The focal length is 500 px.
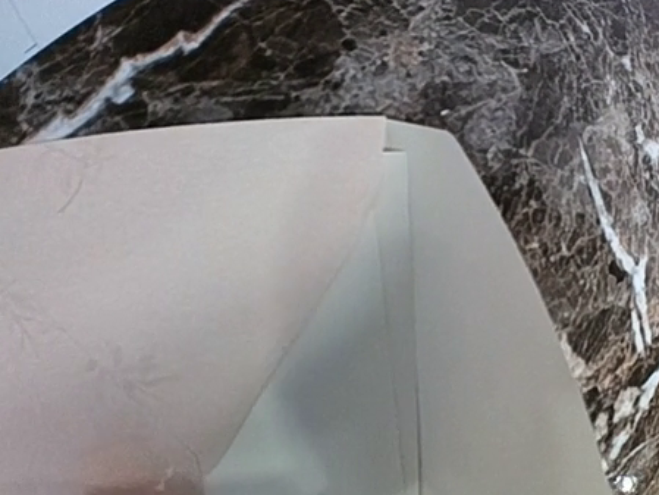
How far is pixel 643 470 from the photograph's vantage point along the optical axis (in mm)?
143

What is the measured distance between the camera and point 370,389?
107 millimetres

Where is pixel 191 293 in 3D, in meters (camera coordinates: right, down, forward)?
(-0.027, 0.009, 0.096)

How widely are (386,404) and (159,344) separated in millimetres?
51

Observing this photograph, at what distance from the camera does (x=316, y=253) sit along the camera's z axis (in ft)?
0.342

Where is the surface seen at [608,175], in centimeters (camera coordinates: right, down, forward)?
(8.3, -2.2, 13.4)

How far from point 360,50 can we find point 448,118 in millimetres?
27

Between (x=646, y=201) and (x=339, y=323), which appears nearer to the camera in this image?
(x=339, y=323)

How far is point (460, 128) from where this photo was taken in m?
0.117

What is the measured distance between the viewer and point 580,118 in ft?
0.428

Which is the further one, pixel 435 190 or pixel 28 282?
pixel 435 190

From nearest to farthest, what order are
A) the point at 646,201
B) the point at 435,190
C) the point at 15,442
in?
the point at 15,442, the point at 435,190, the point at 646,201

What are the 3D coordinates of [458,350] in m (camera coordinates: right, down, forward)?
(0.029, 0.023, 0.110)

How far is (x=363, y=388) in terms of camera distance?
10.6cm

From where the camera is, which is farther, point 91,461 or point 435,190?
point 435,190

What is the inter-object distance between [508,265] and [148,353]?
0.086 m

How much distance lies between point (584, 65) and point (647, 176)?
0.140ft

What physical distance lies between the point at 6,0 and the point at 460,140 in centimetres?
10.9

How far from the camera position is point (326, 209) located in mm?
105

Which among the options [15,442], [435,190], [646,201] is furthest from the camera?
[646,201]

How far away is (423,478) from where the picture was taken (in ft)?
0.360

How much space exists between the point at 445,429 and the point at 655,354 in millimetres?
90

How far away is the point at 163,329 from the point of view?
0.094m
